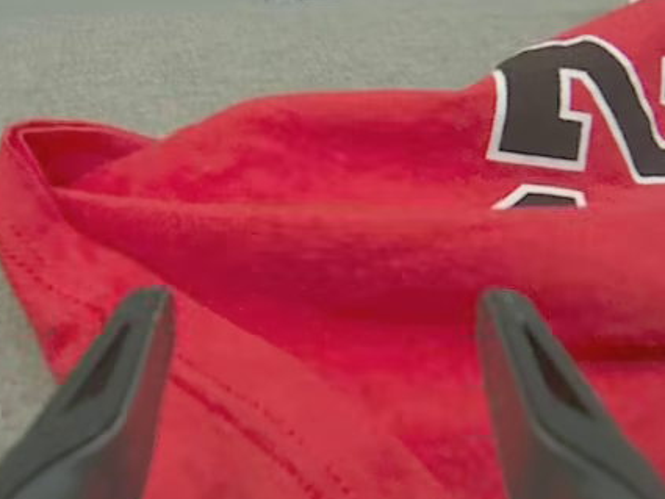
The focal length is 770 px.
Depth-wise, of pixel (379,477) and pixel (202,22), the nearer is pixel (379,477).
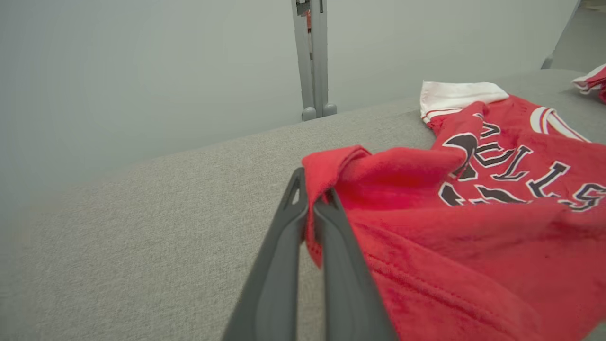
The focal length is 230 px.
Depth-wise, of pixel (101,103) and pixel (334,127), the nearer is pixel (334,127).
